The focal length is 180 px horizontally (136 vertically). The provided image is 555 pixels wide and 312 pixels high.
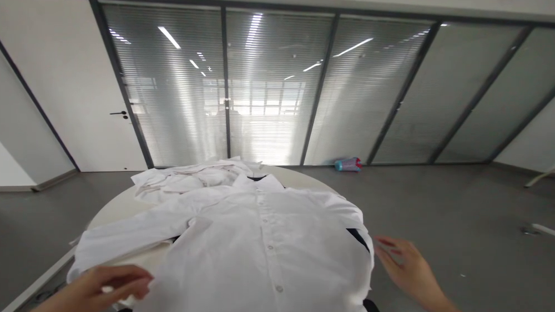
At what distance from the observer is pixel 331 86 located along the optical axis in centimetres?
248.6

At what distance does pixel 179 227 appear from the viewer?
1.232ft

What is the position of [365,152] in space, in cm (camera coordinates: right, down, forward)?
(120.0, -3.6, 273.2)

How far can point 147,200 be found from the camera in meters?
0.512

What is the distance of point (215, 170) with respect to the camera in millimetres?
701

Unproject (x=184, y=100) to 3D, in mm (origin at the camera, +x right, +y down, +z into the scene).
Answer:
(-1835, -1444, 3413)

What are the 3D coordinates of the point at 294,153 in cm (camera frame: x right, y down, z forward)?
(23.9, -3.6, 270.1)

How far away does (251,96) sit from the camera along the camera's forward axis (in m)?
5.291

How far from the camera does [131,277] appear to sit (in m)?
0.197

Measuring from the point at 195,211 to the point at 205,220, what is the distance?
0.187 feet

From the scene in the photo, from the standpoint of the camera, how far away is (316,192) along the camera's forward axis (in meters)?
0.622

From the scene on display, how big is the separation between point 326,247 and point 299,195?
0.761 feet

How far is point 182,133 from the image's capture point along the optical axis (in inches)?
115.03

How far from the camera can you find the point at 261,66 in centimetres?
460.0

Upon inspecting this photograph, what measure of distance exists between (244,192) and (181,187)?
0.237 meters

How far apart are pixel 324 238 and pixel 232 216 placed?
0.808 ft
